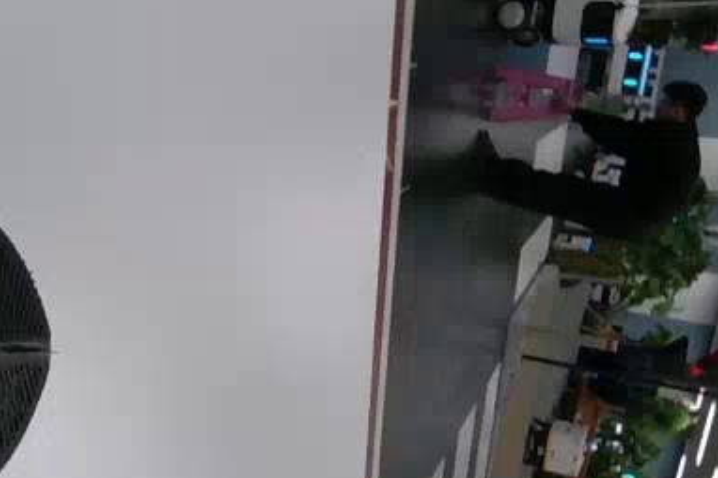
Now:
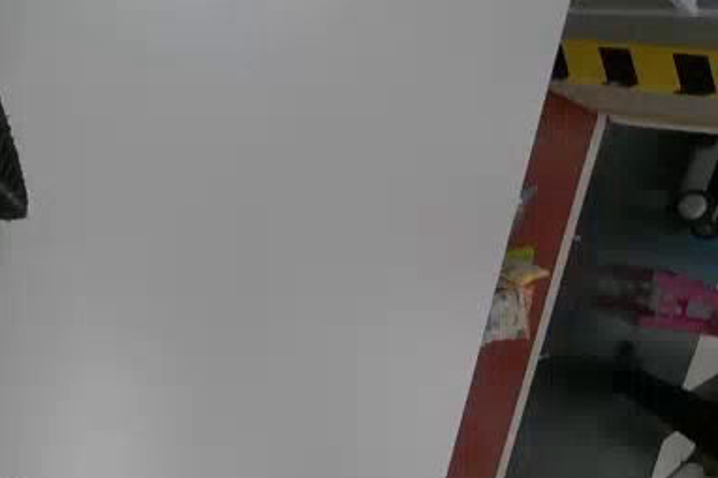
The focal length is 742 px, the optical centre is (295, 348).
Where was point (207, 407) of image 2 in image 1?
[180, 233]
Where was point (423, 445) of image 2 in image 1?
[357, 253]
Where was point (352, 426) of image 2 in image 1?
[299, 240]
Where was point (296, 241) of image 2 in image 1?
[224, 54]
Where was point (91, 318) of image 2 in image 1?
[67, 150]
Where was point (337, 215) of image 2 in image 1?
[254, 23]
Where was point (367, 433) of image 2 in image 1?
[312, 246]
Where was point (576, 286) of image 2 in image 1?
[420, 115]
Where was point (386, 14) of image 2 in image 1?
out of view
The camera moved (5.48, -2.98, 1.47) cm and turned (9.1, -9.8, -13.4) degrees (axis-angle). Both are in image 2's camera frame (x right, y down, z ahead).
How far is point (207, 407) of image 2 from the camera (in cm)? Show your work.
In image 1: (180, 233)
Lens distortion: small
Corrected for the turn = (180, 233) rotated by (-9.1, 9.8, 13.4) degrees = (323, 343)
Disparity in x = 323 - 207 = 116 px
Pixels from centre = 323 - 295 = 28 px
Depth = (focal length * move right - pixels from centre * move ahead) / disparity = (742 * 5.48 - 28 * 1.47) / 116 = (4066.16 - 41.16) / 116 = 4025 / 116 = 34.7 cm
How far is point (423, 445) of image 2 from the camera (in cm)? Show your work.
In image 1: (357, 253)
Lens distortion: small
Corrected for the turn = (357, 253) rotated by (-9.1, 9.8, 13.4) degrees = (493, 402)
Disparity in x = 493 - 423 = 70 px
Pixels from centre = 493 - 295 = 198 px
Depth = (focal length * move right - pixels from centre * move ahead) / disparity = (742 * 5.48 - 198 * 1.47) / 70 = (4066.16 - 291.06) / 70 = 3775.1 / 70 = 53.9 cm
